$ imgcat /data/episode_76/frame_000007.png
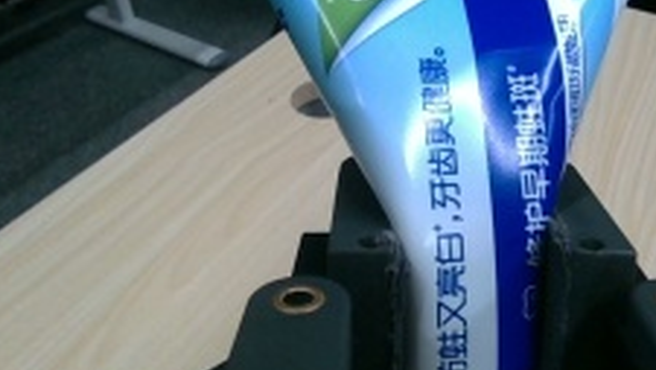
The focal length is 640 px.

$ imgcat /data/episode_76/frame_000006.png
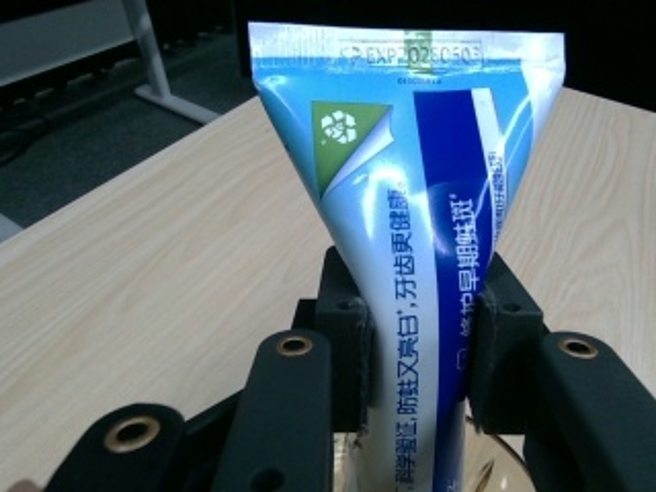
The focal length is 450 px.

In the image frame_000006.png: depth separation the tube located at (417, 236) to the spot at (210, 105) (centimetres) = 184.3
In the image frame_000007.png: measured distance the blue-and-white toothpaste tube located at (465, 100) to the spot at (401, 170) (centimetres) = 1.2
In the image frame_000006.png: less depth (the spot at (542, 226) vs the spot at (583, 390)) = spot at (583, 390)
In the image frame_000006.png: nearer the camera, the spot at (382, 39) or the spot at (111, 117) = spot at (382, 39)
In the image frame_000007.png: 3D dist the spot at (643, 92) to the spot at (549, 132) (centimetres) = 42.2
